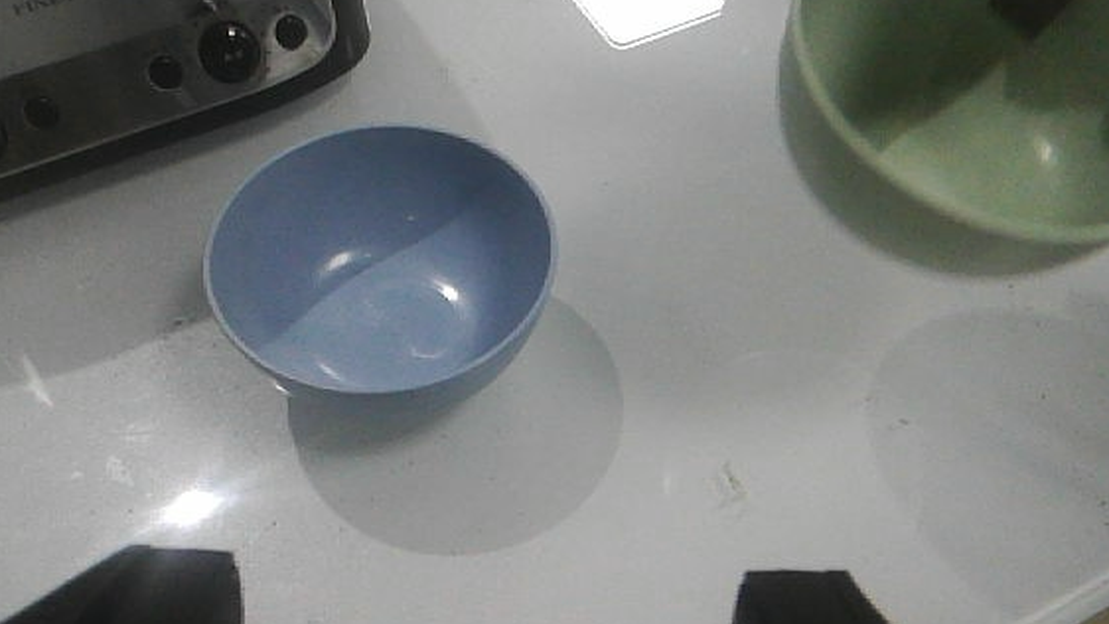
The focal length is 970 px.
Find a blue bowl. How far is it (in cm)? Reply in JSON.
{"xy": [381, 259], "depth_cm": 43.3}
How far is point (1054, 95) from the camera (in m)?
0.302
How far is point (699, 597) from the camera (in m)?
0.352
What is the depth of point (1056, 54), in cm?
29.9
